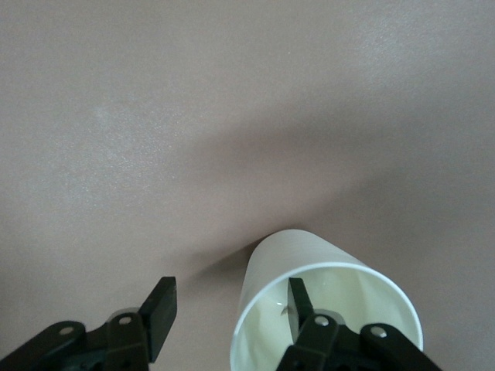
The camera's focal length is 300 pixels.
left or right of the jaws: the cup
right
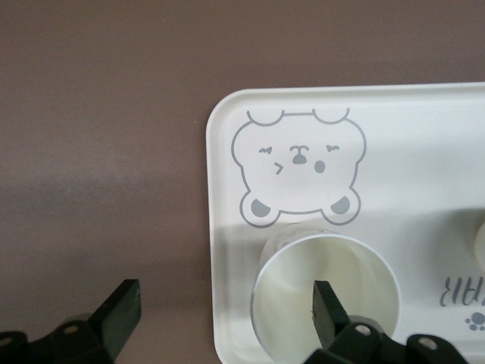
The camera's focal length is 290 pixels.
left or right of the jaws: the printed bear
right
